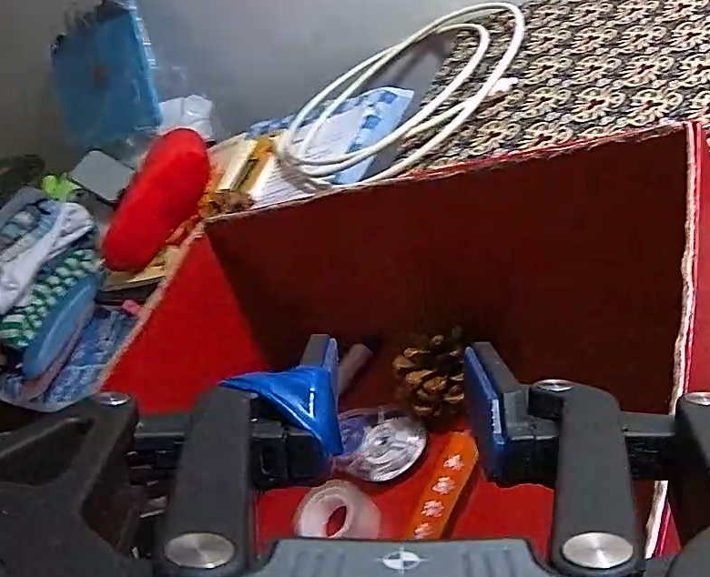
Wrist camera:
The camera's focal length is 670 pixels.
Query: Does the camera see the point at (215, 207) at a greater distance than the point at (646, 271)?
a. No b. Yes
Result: b
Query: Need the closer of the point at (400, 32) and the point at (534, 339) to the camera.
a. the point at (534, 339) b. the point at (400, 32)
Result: a
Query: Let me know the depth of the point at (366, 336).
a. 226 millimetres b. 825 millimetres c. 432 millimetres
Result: c
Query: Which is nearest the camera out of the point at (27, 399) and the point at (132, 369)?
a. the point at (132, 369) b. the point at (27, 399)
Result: a
